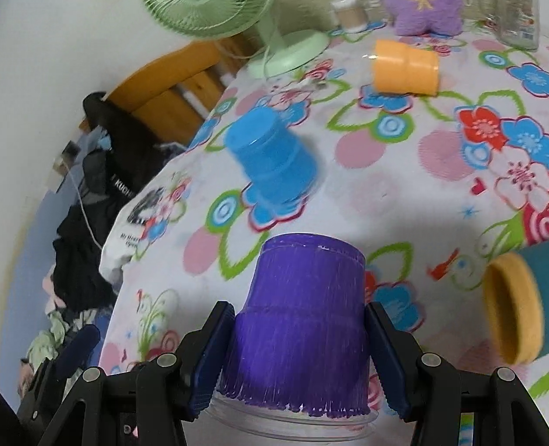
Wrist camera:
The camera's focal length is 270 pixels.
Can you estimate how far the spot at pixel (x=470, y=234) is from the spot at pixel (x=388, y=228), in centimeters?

The distance separating the spot at pixel (x=388, y=228) and the spot at pixel (x=470, y=234) is roughly 7 centimeters.

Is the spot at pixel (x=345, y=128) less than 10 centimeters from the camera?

No

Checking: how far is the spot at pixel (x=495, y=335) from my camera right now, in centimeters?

From where the picture was taken, the spot at pixel (x=495, y=335) is about 12 centimeters away.

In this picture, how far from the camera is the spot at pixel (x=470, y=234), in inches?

The spot at pixel (x=470, y=234) is at a depth of 6 inches.

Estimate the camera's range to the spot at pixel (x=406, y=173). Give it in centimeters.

The spot at pixel (x=406, y=173) is at a depth of 21 centimeters.

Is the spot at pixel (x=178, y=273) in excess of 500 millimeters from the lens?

No

